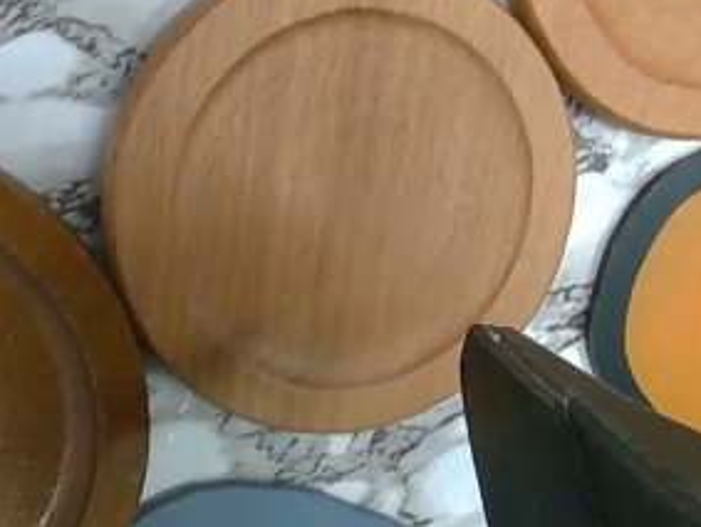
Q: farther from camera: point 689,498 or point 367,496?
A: point 367,496
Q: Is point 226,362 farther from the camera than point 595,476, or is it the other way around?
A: point 226,362
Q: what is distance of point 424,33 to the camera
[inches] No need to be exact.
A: approximately 7 inches
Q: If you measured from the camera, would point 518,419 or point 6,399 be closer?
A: point 518,419
